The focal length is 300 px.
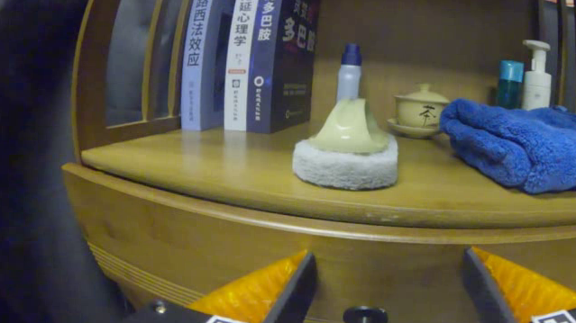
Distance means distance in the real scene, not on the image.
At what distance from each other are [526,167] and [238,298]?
0.190 meters

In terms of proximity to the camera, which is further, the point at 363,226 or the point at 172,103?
the point at 172,103

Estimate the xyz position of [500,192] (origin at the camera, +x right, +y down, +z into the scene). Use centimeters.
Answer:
(14.0, 2.7, 16.0)

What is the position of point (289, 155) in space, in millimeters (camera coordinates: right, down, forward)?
(1, -6, 264)

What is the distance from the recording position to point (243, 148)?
0.944ft

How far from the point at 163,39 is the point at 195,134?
137mm

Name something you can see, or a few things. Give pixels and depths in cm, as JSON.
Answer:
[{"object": "teacup", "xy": [422, 108], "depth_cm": 33.7}, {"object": "countertop", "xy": [258, 169], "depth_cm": 22.0}, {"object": "drawer", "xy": [366, 268], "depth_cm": 14.4}]

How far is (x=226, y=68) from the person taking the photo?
35.9cm

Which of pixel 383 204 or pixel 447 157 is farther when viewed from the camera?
pixel 447 157

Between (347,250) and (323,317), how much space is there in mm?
62

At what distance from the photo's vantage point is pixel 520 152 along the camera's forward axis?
0.493 ft

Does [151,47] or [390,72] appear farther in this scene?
[390,72]

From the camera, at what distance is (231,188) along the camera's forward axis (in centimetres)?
18.3

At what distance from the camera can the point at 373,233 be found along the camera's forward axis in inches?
5.59

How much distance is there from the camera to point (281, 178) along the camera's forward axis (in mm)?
201

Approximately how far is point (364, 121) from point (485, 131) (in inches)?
4.28

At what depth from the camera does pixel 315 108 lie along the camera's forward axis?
0.500 meters

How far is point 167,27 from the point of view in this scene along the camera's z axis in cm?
30.2
